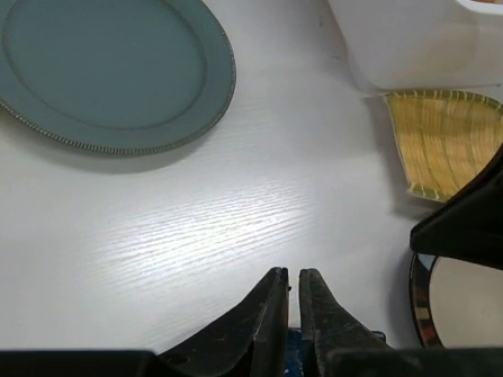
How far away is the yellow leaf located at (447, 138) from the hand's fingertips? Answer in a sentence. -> The yellow leaf located at (447, 138) is located 447 mm from the end effector's fingertips.
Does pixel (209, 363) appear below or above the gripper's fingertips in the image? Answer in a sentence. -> In the image, pixel (209, 363) is below the gripper's fingertips.
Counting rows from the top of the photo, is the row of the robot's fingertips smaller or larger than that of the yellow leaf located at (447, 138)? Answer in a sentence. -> The row number is larger for the robot's fingertips.
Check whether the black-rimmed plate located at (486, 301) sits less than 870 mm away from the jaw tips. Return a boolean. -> true
